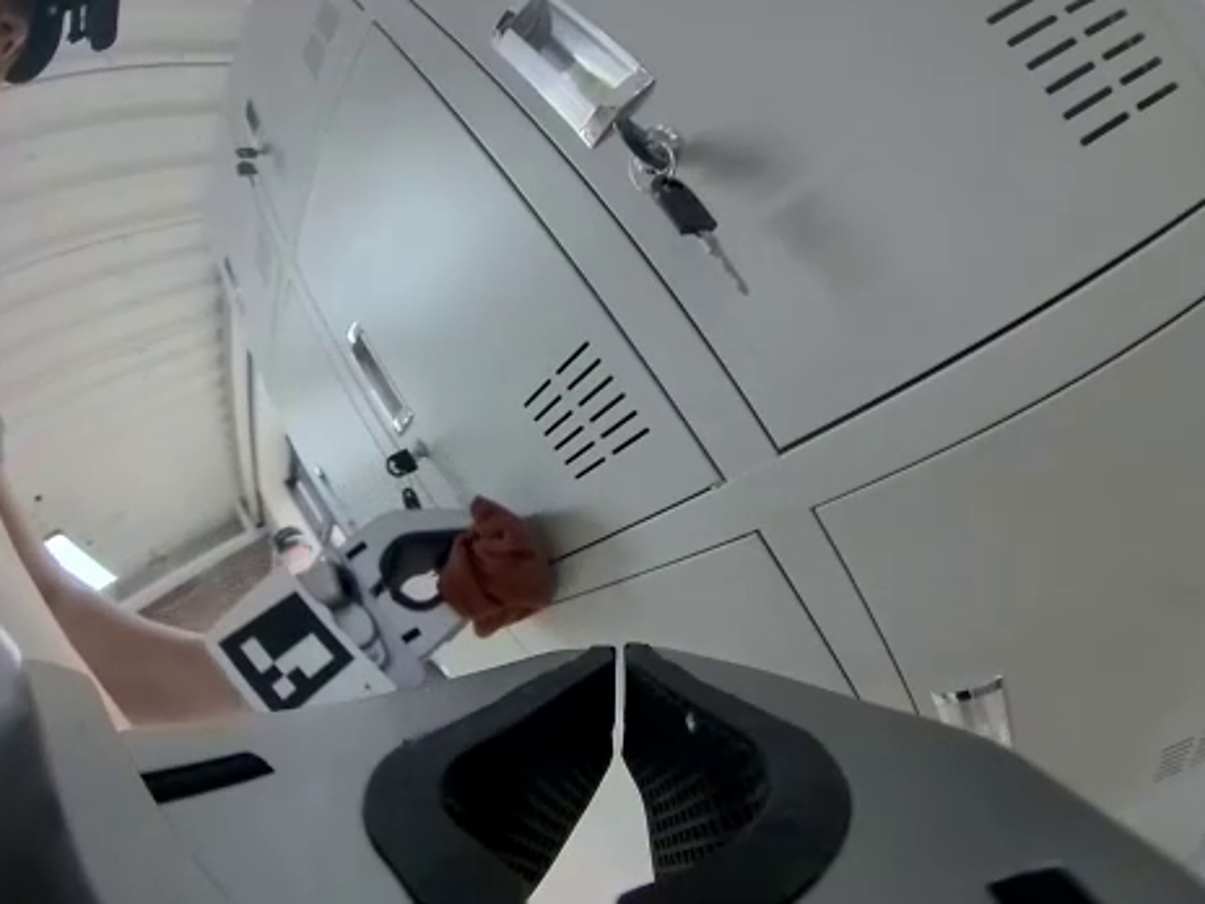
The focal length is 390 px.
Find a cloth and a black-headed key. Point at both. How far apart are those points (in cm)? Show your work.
Cloth: at (499, 567), depth ~ 24.0 cm
Black-headed key: at (681, 209), depth ~ 12.0 cm
Offset across the image ~ 18.0 cm
Depth offset = 24.0 - 12.0 = 12.0 cm
Straight-line distance = sqrt(offset across the image**2 + depth offset**2) = sqrt(18.0**2 + 12.0**2) = 21.6 cm
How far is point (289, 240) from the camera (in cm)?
33.1
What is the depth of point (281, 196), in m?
0.314
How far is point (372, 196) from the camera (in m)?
0.240
